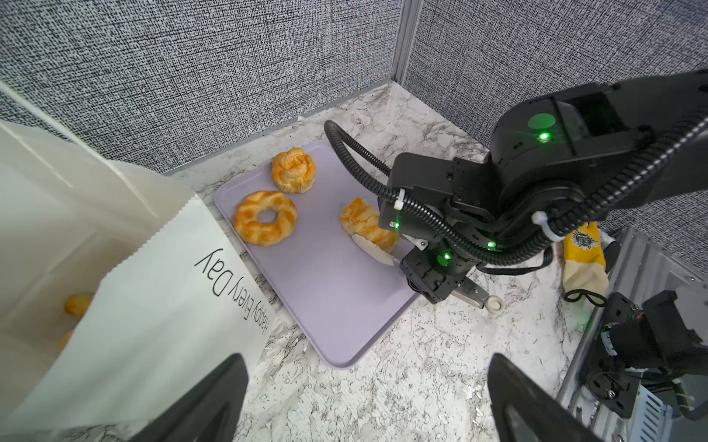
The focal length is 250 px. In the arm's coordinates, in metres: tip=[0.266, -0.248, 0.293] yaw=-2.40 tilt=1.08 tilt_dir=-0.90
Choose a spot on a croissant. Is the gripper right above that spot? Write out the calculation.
Croissant: at (368, 225)
Spot straight below the gripper: (333, 398)
Gap right in the image ≈ 0.043 m
Gap up in the image ≈ 0.230 m
Image right, in the arm's axes = (cos(yaw), sin(yaw)) = (cos(-2.40), sin(-2.40)) = (-0.737, -0.675)
Image up, in the arm's axes = (-sin(yaw), cos(yaw)) = (0.675, -0.737)
Move = gap right × image right + gap up × image up = 0.043 × (-0.737, -0.675) + 0.230 × (0.675, -0.737) = (0.124, -0.199) m
New position = tip + move = (0.266, -0.248) + (0.124, -0.199) = (0.390, -0.447) m
Distance to move = √(0.124² + (-0.199)²) = 0.234 m
Lined up (within 0.02 m)? 0.234 ≥ 0.02, so no
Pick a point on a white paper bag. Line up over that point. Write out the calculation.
White paper bag: at (153, 306)
Spot straight below the gripper: (333, 398)
Gap right in the image ≈ -0.113 m
Gap up in the image ≈ 0.033 m
Image right, in the arm's axes = (cos(yaw), sin(yaw)) = (cos(-2.40), sin(-2.40)) = (-0.737, -0.675)
Image up, in the arm's axes = (-sin(yaw), cos(yaw)) = (0.675, -0.737)
Move = gap right × image right + gap up × image up = -0.113 × (-0.737, -0.675) + 0.033 × (0.675, -0.737) = (0.106, 0.052) m
New position = tip + move = (0.266, -0.248) + (0.106, 0.052) = (0.372, -0.196) m
Distance to move = √(0.106² + 0.052²) = 0.118 m
Lined up before moving (within 0.02 m)? 0.118 ≥ 0.02, so no
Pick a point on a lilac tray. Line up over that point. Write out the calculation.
Lilac tray: at (325, 291)
Spot straight below the gripper: (333, 398)
Gap right in the image ≈ -0.021 m
Gap up in the image ≈ 0.133 m
Image right, in the arm's axes = (cos(yaw), sin(yaw)) = (cos(-2.40), sin(-2.40)) = (-0.737, -0.675)
Image up, in the arm's axes = (-sin(yaw), cos(yaw)) = (0.675, -0.737)
Move = gap right × image right + gap up × image up = -0.021 × (-0.737, -0.675) + 0.133 × (0.675, -0.737) = (0.105, -0.084) m
New position = tip + move = (0.266, -0.248) + (0.105, -0.084) = (0.371, -0.332) m
Distance to move = √(0.105² + (-0.084)²) = 0.134 m
Lined up before moving (within 0.02 m)? 0.134 ≥ 0.02, so no
